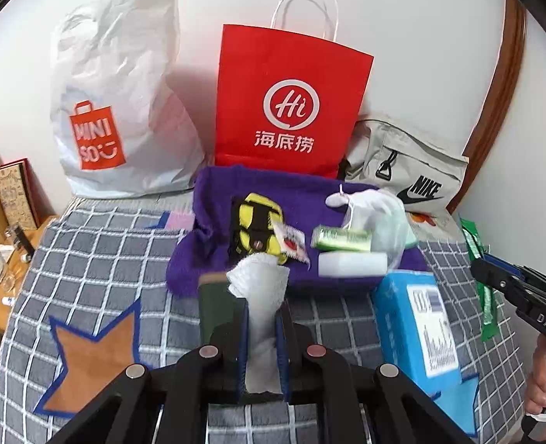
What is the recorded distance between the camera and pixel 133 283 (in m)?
0.236

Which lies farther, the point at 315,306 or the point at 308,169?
the point at 308,169

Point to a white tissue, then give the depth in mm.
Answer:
[260, 286], 124 mm

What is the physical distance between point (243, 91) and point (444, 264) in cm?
46.6

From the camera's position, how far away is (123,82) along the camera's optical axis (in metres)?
0.196

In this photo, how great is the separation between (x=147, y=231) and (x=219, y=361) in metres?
0.278

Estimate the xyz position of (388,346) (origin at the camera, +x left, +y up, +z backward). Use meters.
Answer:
(-0.136, -0.139, -0.225)

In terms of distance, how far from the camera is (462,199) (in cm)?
58.9

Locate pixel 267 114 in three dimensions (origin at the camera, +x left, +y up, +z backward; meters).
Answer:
(0.006, 0.163, -0.336)

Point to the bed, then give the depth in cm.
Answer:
(101, 255), 25.1 cm

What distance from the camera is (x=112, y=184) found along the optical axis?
0.294 meters

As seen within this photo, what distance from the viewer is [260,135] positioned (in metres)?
0.361

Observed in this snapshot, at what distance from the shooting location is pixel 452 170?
1.399ft

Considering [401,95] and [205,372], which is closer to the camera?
[205,372]

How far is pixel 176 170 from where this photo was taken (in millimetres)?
334

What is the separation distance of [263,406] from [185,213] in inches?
10.81

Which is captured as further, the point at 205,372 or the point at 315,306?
the point at 315,306

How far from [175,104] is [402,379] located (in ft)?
1.158

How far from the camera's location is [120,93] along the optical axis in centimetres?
20.2

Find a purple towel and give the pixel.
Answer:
[295,193]
